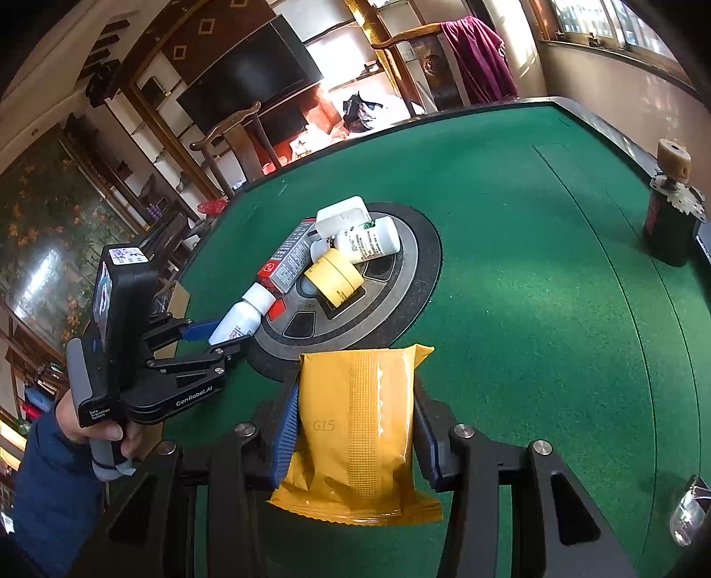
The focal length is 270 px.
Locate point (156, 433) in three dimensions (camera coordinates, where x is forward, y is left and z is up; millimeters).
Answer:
(243, 237, -154)

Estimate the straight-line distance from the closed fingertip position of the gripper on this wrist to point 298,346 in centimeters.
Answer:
11.4

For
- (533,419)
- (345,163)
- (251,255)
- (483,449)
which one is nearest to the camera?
(483,449)

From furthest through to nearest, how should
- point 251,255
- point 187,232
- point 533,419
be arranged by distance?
1. point 187,232
2. point 251,255
3. point 533,419

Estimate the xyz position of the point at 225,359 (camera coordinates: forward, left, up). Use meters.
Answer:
(0.220, 0.111, -0.046)

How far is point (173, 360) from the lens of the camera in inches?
6.96

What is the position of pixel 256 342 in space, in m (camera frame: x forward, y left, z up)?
(0.264, 0.096, -0.035)

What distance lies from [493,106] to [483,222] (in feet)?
1.253

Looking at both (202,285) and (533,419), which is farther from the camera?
(202,285)

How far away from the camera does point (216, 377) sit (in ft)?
0.602

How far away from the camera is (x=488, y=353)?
0.156 metres

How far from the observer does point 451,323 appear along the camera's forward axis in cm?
18.2

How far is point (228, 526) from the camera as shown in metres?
0.041

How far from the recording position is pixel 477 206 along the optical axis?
9.45 inches

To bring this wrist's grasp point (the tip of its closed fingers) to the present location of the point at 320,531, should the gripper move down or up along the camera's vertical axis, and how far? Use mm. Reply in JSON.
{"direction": "down", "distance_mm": 107}

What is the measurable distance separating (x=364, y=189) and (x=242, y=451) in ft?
1.193

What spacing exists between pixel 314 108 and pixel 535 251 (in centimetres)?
228.3

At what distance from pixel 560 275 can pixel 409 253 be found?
134 mm

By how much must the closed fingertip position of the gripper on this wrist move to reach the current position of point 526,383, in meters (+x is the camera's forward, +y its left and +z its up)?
(0.003, -0.102, -0.009)

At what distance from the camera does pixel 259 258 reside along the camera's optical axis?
0.376m

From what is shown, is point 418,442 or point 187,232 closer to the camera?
point 418,442

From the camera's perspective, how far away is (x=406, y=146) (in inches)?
15.80

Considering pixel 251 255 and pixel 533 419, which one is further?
pixel 251 255

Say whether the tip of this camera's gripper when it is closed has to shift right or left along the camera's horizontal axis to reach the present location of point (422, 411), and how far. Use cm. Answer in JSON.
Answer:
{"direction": "right", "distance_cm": 2.4}

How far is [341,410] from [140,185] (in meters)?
3.933

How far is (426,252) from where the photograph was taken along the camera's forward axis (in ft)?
0.761

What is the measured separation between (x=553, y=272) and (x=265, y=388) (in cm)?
25.3
